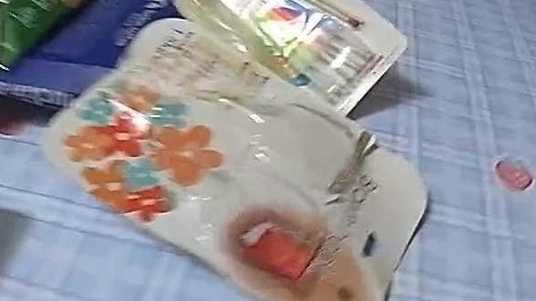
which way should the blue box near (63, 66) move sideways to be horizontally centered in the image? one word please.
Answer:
Right.
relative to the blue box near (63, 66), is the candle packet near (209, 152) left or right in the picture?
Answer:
Right.
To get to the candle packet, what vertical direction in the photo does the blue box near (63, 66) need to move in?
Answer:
Down.
